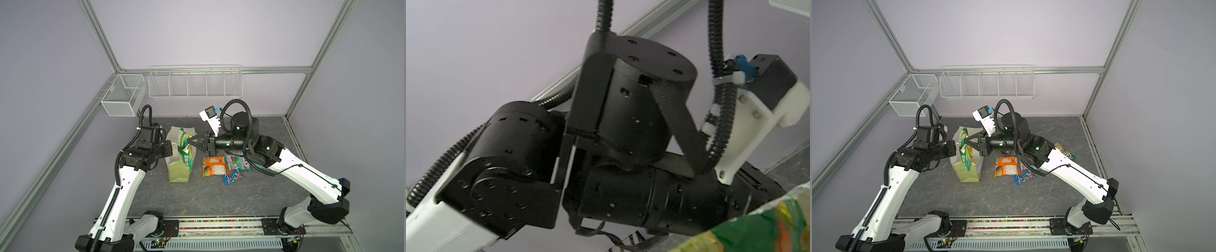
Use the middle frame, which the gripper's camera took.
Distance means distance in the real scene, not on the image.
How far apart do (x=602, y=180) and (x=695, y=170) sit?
58mm

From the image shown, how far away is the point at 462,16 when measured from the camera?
1.662 feet

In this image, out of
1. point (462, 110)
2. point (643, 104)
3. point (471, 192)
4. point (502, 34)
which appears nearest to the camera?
point (643, 104)

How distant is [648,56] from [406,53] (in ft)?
1.571

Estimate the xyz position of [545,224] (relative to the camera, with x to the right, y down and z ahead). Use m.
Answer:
(-0.041, 0.061, 0.209)

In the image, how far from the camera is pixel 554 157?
0.721 ft

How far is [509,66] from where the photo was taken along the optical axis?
0.544 meters

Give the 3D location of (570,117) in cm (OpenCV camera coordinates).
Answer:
(-2.0, -0.4, 18.0)

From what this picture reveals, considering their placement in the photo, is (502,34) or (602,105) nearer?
(602,105)

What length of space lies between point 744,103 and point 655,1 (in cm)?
35.2

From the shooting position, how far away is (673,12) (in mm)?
518

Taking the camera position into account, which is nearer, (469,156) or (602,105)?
(602,105)

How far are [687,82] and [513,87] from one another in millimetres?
437

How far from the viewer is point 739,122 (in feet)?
0.743

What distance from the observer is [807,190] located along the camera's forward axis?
132 millimetres

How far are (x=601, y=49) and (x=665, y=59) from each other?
0.135ft

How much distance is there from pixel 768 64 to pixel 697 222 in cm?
11.5

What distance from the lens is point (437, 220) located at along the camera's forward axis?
0.217 metres

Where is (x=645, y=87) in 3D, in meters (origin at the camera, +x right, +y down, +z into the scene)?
(0.020, -0.019, 0.171)

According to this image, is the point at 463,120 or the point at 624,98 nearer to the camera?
the point at 624,98

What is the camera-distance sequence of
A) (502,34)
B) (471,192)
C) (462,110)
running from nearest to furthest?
(471,192) < (502,34) < (462,110)

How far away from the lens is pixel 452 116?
56.6 cm

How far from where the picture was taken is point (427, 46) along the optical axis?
1.697ft
